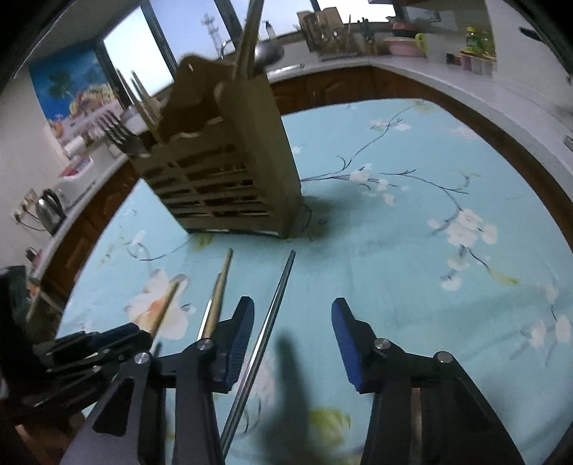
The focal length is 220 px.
Comparing point (233, 128) and point (308, 282), the more distant object is point (308, 282).
Seen from the camera, point (168, 113) lies at a depth of 138 millimetres.
As far as I can tell, point (317, 424) is 97 millimetres from the camera.
The camera is separated from point (357, 248) by 167 millimetres.
In terms of distance to the camera, between point (245, 414) and point (444, 260) the larger belongs to point (444, 260).
Measured point to point, point (233, 128) and point (245, 414) are 185 millimetres apart.
The distance from point (168, 113) to point (317, 424) is 247 millimetres.
